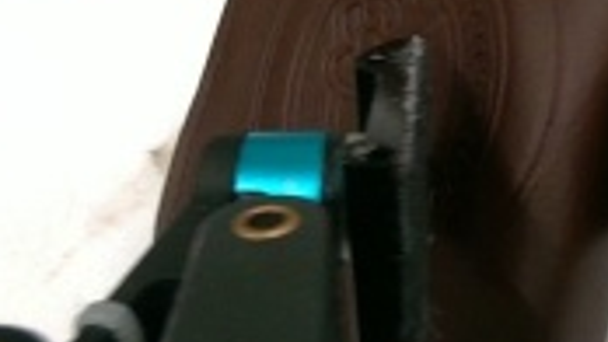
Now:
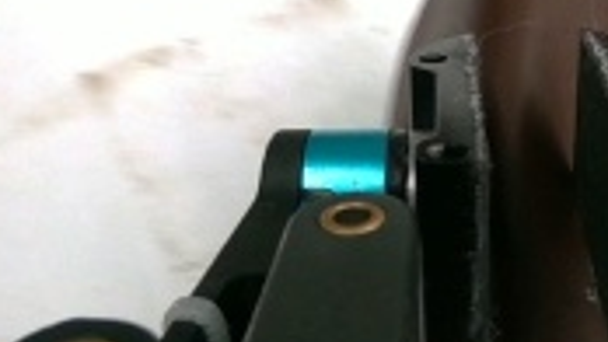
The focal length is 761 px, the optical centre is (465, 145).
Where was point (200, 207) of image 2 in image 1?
hidden
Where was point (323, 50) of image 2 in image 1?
hidden
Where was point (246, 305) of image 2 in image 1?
on the gripper
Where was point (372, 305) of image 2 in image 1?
on the gripper
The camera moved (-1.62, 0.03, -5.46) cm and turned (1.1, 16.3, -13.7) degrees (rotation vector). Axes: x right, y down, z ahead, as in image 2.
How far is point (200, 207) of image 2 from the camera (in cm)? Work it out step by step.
Match in image 1: hidden, so can't triangulate
Depth ≈ 18.5 cm
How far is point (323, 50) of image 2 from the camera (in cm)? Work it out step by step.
Match in image 1: hidden, so can't triangulate
Depth ≈ 21.7 cm
